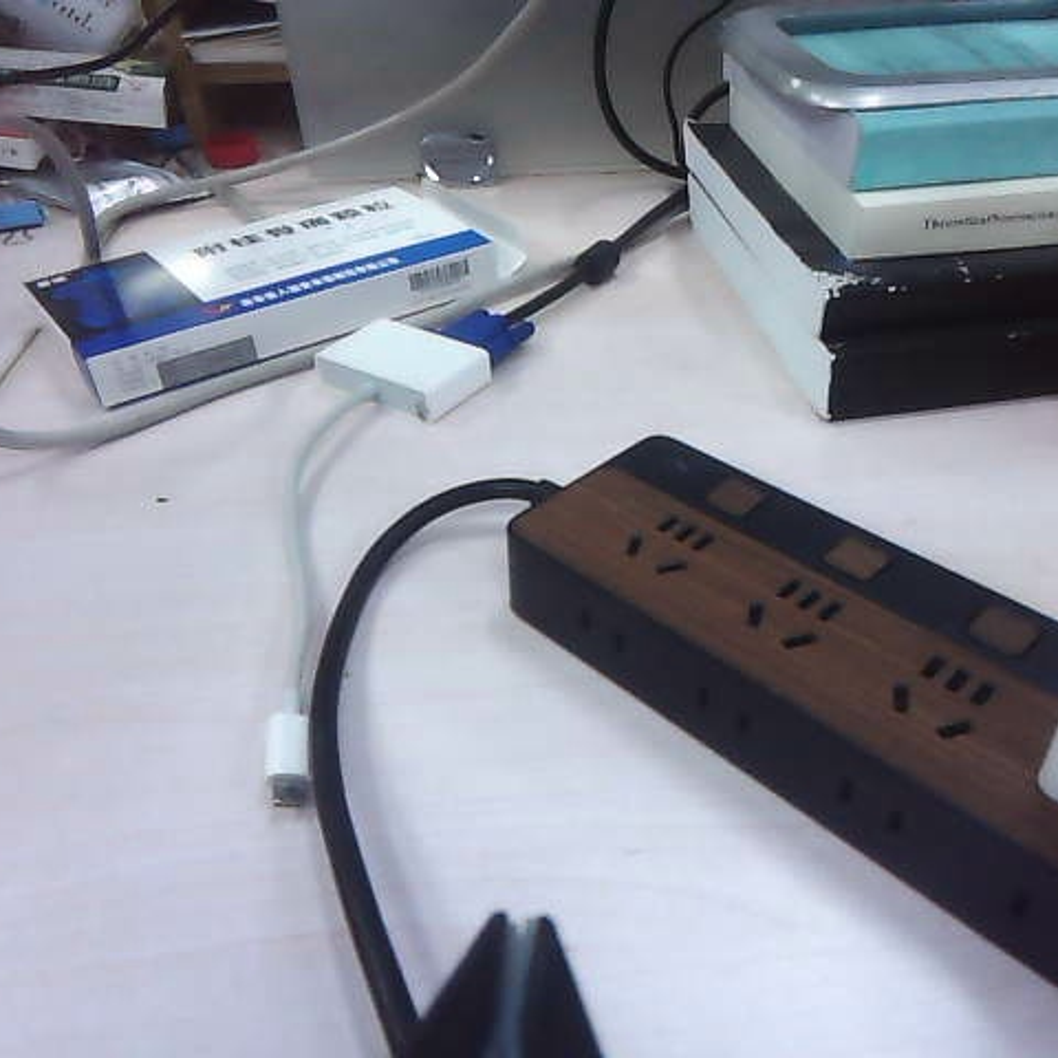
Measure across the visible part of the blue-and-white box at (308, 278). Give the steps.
Real size ≈ 18.6 cm
Endpoints: (72, 343), (480, 231)
Size in pixels = √((480 - 72)² + (343 - 231)²) = 423 px
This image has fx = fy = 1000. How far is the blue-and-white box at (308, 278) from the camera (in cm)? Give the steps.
Distance = focal length · real size / size in pixels = 1000 · 18.6 / 423 = 44.0 cm
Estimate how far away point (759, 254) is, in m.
0.439
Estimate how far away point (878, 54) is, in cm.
43.6
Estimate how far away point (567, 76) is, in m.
0.581
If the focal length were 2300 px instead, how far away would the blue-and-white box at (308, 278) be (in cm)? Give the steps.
Distance = focal length · real size / size in pixels = 2300 · 18.6 / 423 = 101.1 cm
